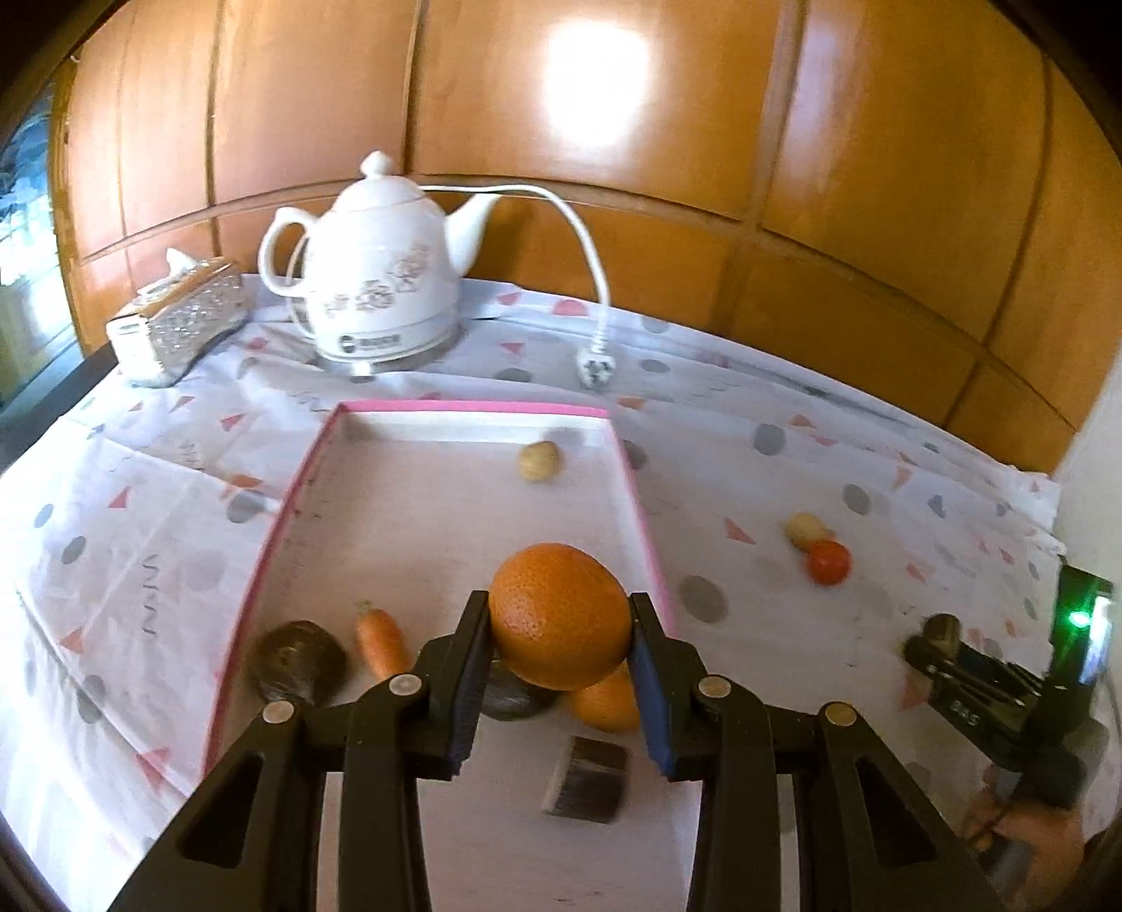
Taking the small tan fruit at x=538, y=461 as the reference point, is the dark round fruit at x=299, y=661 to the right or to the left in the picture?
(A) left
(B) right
(A)
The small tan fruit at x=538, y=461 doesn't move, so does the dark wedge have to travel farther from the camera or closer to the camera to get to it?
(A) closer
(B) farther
(B)
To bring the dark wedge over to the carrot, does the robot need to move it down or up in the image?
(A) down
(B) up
(B)
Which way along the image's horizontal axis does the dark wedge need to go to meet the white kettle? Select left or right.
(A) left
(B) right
(A)
